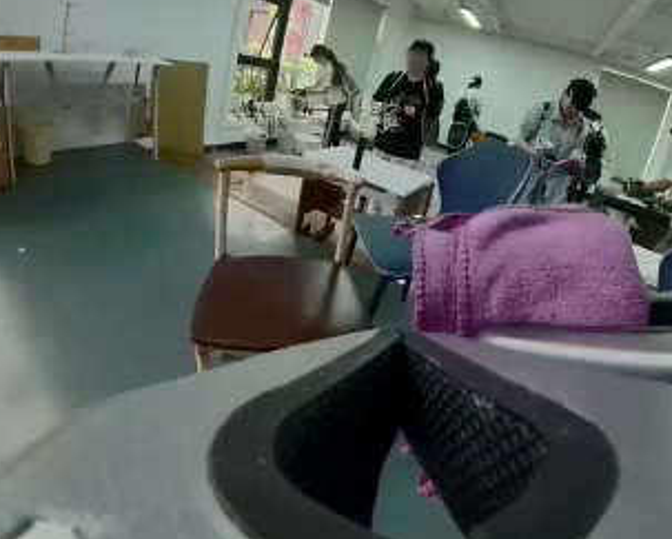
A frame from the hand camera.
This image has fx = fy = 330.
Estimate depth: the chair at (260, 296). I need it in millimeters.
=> The camera is separated from the chair at (260, 296) by 813mm.
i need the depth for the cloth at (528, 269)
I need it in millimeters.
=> From the lens, the cloth at (528, 269) is about 104mm away.
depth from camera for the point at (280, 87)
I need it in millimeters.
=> The distance from the camera to the point at (280, 87) comes out to 4182mm.
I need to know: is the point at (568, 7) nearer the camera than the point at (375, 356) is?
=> no
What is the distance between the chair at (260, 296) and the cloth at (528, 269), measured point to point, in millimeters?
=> A straight line from the chair at (260, 296) to the cloth at (528, 269) would be 752mm long.
